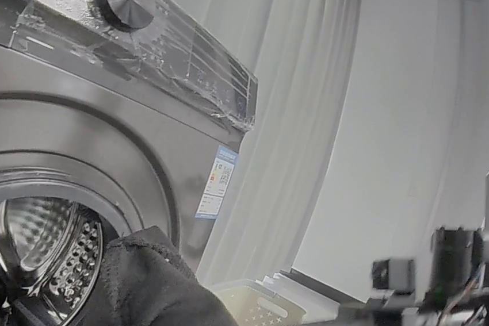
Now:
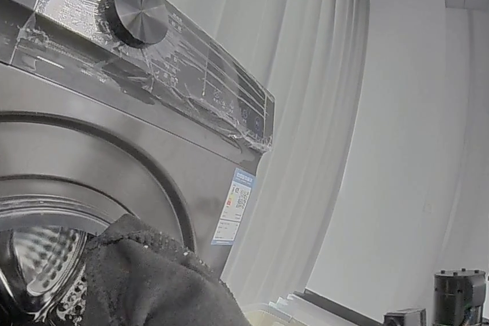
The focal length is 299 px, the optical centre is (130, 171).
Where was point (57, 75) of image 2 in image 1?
[51, 57]
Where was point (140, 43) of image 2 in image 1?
[128, 27]
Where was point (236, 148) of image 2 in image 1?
[220, 126]
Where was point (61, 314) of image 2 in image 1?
[54, 288]
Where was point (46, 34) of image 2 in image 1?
[43, 19]
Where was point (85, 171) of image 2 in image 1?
[78, 147]
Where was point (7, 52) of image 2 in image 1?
[5, 36]
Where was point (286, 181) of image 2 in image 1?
[273, 162]
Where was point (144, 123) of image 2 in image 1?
[132, 102]
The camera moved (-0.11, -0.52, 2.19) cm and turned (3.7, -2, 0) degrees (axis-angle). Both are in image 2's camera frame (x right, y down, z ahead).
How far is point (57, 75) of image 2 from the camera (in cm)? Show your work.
In image 1: (51, 57)
Lens distortion: too large to triangulate
Estimated depth: about 21.2 cm
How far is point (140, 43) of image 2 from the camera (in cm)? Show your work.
In image 1: (128, 27)
Lens distortion: too large to triangulate
Estimated depth: about 23.2 cm
